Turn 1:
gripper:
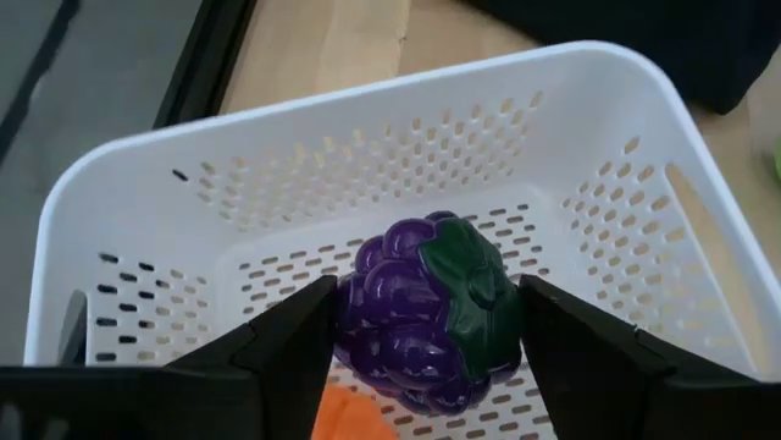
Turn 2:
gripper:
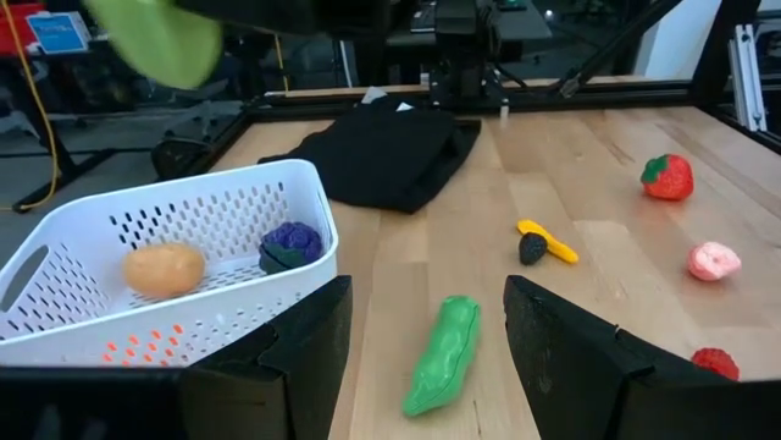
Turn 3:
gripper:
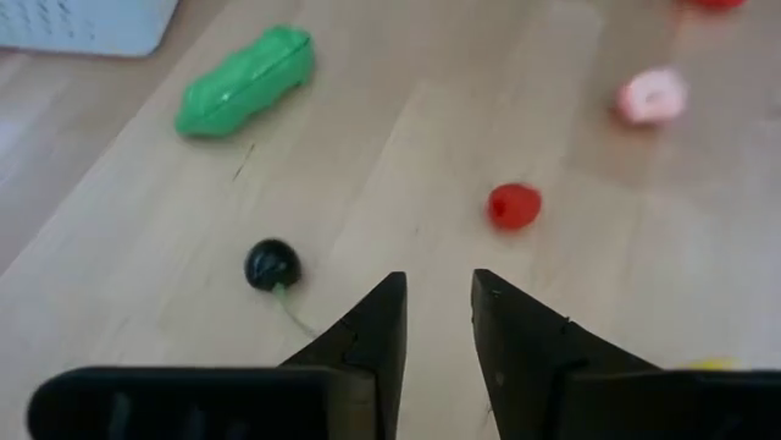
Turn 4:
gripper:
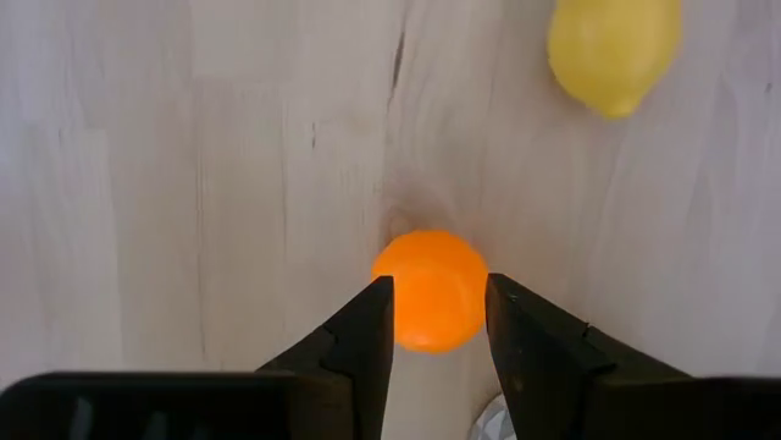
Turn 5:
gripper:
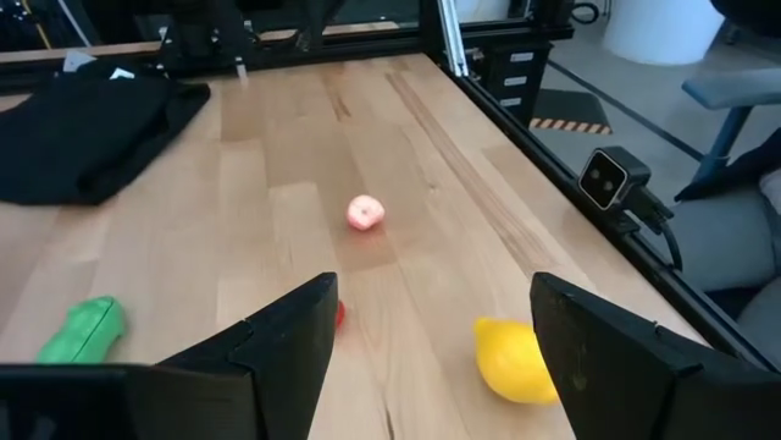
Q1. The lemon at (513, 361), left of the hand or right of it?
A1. right

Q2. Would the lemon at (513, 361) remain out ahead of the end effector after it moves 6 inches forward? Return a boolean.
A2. false

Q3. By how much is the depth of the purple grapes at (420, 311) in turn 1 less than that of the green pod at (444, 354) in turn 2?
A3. 5.8 inches

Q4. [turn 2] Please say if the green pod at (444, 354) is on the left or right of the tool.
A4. right

